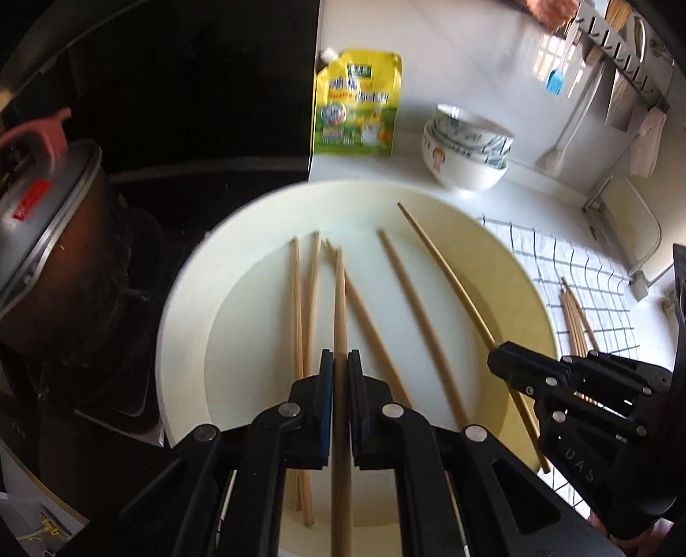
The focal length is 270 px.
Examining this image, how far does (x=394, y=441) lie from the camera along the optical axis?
69 mm

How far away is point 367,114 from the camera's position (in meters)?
0.348

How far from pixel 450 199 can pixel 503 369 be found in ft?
0.981

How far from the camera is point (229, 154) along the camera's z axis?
0.341m

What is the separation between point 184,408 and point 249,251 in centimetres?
13.6

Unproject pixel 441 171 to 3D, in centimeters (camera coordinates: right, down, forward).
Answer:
(13.6, -14.9, 33.4)

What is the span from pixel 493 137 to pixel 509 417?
30.7cm

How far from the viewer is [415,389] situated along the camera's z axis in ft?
0.624

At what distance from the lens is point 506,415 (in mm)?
180

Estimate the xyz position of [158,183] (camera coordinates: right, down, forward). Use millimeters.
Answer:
(-283, -150, 326)

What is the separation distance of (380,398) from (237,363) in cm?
13.5

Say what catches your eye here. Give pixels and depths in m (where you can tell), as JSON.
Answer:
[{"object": "rack", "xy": [622, 232]}, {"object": "large cream bowl", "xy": [195, 303], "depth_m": 0.172}, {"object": "dark lidded pot", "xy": [45, 241]}]

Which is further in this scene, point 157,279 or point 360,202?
point 360,202

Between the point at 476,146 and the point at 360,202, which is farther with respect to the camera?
the point at 476,146

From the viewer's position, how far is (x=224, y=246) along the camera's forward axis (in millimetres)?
191

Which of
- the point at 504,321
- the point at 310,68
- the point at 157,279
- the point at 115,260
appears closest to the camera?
the point at 115,260

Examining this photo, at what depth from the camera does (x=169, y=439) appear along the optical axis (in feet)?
0.334

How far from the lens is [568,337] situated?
0.260m
